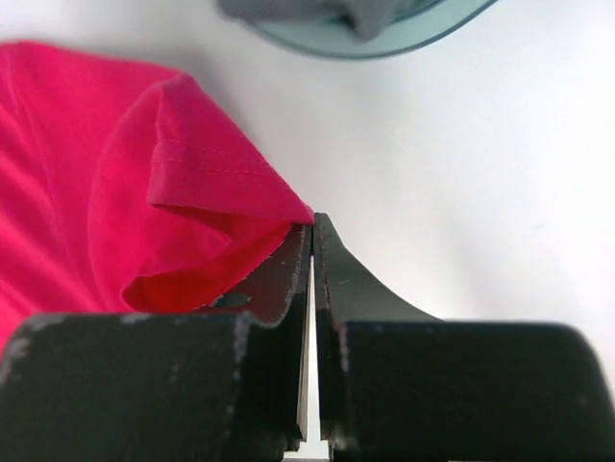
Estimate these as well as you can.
the point at [53, 52] distance from lens: 25 cm
camera range to the point at [368, 250]: 27 cm
camera range gap the point at [416, 89] over the point at [479, 334]: 22 cm
the point at [512, 249] depth value: 27 cm
the point at [563, 149] depth: 26 cm
depth at the point at [563, 146]: 26 cm
